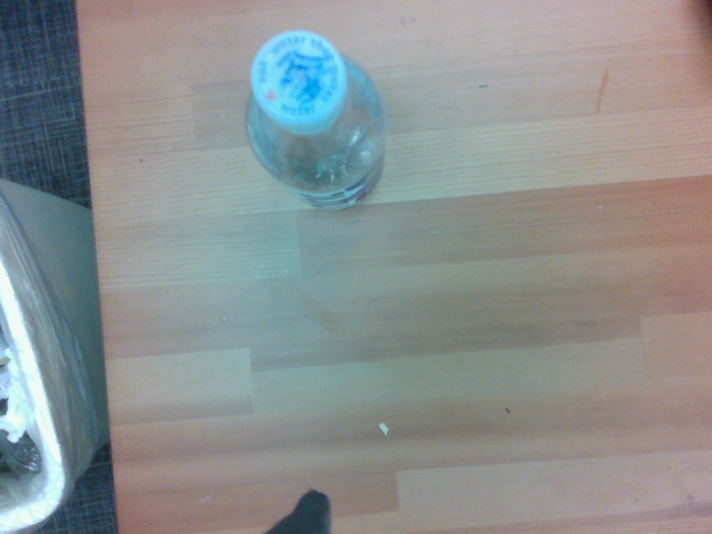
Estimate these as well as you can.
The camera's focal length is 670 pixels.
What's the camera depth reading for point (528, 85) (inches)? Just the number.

16.9

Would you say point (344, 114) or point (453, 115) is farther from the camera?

point (453, 115)

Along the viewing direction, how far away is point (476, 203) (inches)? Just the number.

16.9

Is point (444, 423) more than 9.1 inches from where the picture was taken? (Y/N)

Y

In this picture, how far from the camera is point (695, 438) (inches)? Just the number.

16.8

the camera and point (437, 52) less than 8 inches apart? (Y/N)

N

